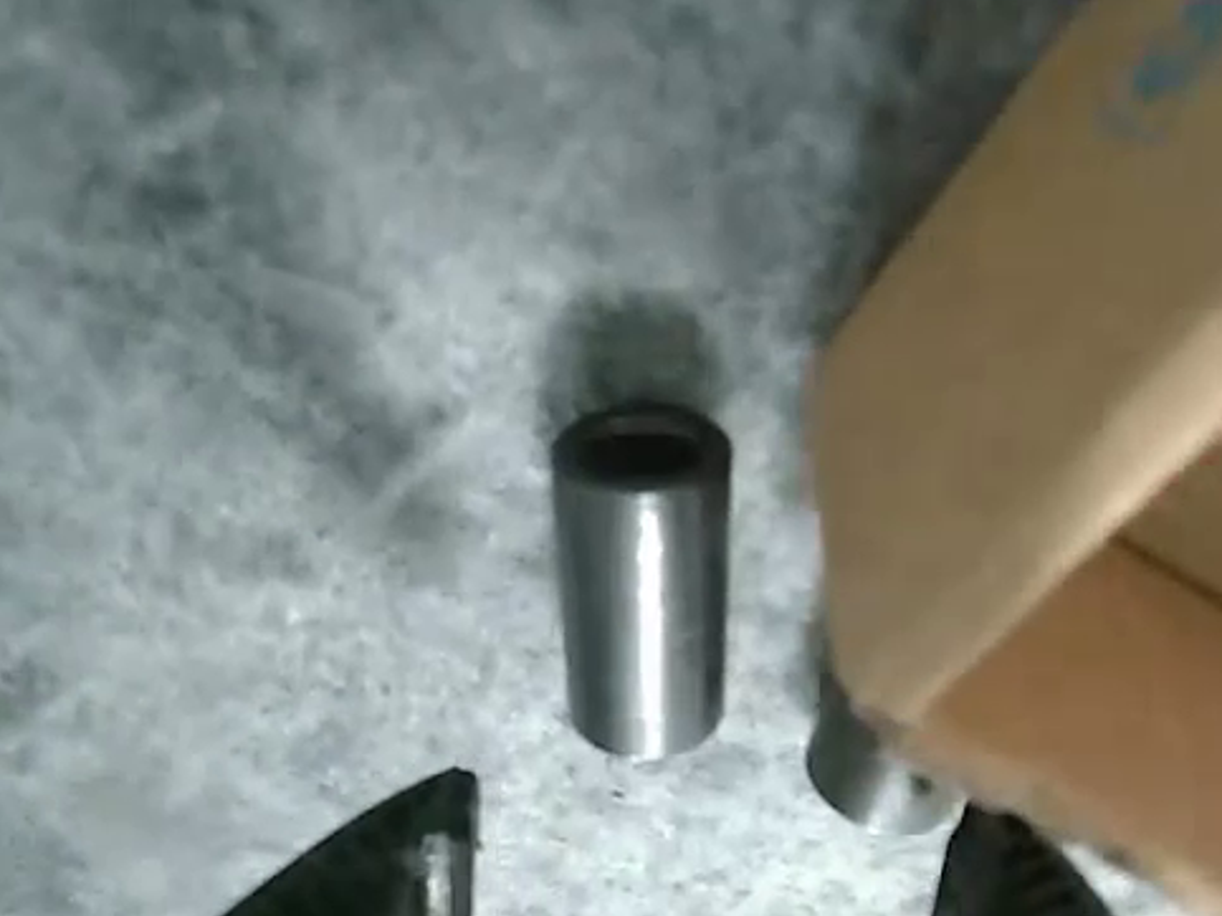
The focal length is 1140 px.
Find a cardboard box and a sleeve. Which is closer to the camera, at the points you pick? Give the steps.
Cardboard box: at (1068, 492), depth ~ 6.7 cm
Sleeve: at (638, 585), depth ~ 11.5 cm
Compare the depths: 6.7 < 11.5
Answer: cardboard box
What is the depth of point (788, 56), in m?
0.102
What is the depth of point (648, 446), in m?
0.113
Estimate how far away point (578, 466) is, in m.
0.112
